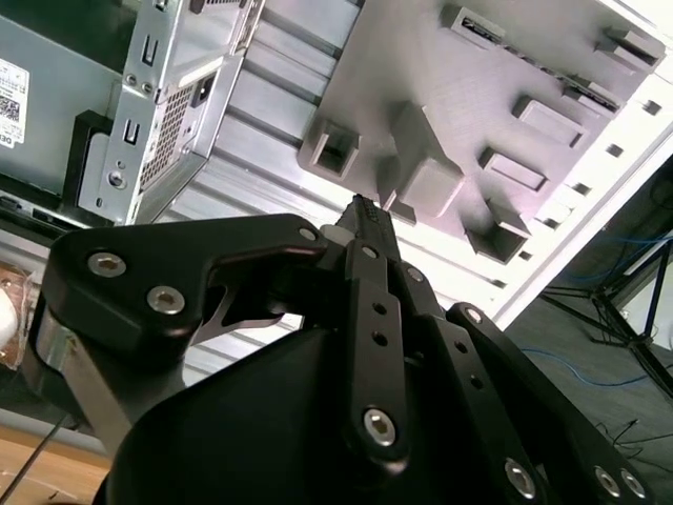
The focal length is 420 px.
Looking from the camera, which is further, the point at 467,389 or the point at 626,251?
the point at 626,251

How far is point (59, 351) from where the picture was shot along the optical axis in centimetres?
7.8

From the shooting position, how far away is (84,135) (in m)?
0.190

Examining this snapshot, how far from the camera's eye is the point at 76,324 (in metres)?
0.073

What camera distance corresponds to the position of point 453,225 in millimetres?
385

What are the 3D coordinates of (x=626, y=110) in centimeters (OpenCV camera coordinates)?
(23.4, -11.1, 33.2)

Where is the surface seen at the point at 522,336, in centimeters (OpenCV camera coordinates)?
(69.2, 32.2, 153.6)

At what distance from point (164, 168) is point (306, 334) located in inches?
9.87

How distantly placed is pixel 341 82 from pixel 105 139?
19.2cm

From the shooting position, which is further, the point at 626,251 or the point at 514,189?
the point at 626,251

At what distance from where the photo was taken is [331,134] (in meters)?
0.336

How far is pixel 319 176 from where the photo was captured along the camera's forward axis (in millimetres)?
367

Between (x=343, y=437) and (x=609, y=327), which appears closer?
(x=343, y=437)

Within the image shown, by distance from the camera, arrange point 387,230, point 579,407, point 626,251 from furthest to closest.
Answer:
point 579,407 → point 626,251 → point 387,230

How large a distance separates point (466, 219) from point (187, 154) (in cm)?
25.0

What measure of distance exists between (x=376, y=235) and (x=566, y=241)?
0.329 m

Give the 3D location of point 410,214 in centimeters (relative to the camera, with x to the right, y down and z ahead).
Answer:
(6.4, -3.0, 35.4)

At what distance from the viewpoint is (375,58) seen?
1.035 feet

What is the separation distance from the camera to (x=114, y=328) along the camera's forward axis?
0.070m

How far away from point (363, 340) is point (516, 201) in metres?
0.332

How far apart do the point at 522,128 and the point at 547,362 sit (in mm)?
1541

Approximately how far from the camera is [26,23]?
181 mm

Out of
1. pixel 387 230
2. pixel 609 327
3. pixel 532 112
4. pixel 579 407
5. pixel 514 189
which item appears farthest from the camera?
pixel 579 407
